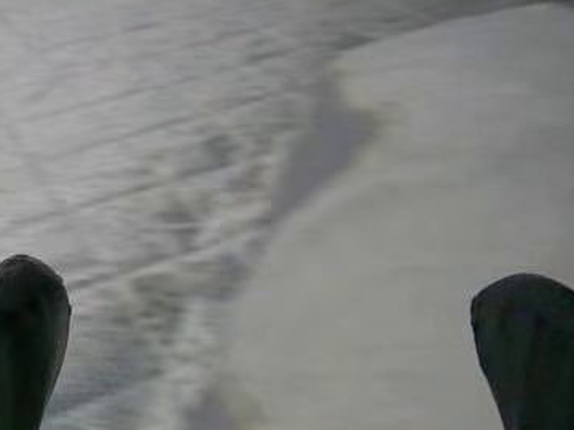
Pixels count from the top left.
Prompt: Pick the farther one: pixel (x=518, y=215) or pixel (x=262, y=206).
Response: pixel (x=262, y=206)

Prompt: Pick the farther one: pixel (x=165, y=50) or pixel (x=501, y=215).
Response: pixel (x=165, y=50)

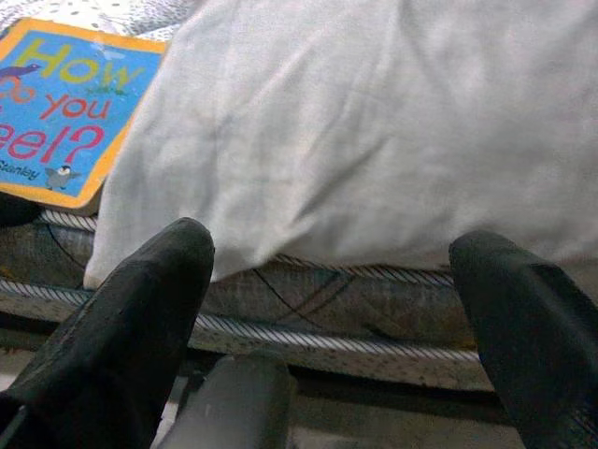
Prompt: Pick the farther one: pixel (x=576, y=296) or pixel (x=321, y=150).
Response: pixel (x=321, y=150)

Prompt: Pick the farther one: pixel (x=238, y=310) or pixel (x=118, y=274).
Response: pixel (x=238, y=310)

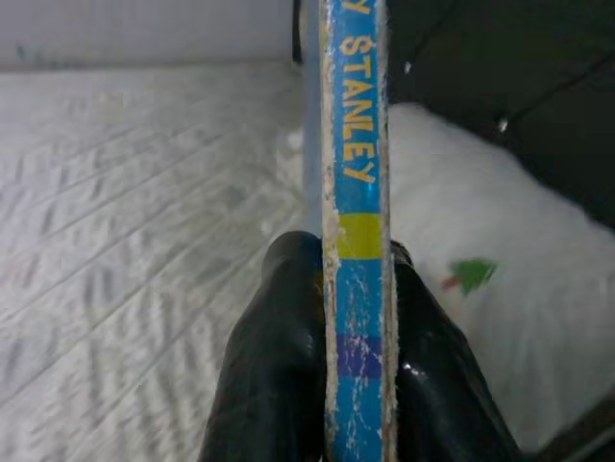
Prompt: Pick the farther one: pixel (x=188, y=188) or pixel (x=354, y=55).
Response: pixel (x=188, y=188)

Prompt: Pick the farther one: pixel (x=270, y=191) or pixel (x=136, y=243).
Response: pixel (x=270, y=191)

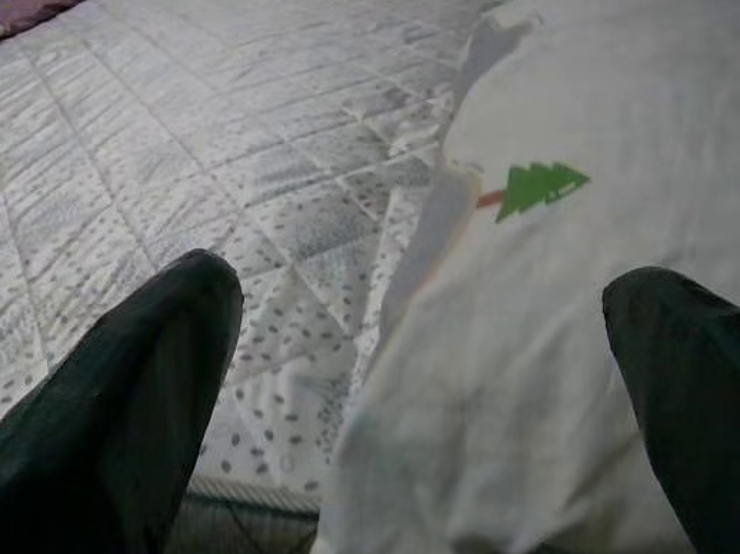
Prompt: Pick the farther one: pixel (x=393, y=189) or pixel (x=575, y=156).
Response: pixel (x=393, y=189)

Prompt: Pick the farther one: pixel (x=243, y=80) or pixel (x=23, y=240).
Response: pixel (x=243, y=80)

